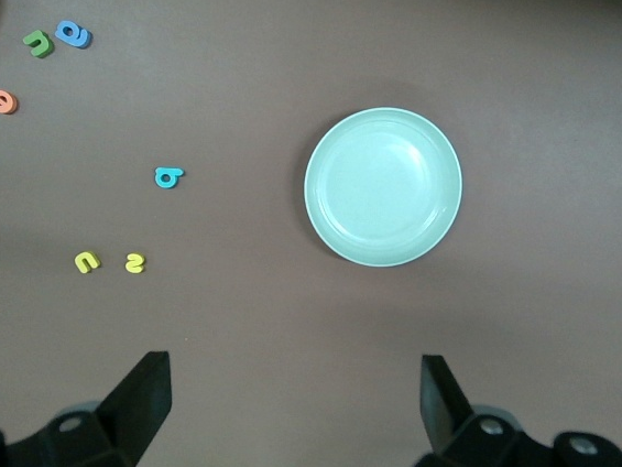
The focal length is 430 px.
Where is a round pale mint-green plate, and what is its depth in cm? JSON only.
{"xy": [384, 173], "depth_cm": 54.4}
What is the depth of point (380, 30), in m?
0.521
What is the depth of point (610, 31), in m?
0.543
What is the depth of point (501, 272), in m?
0.583
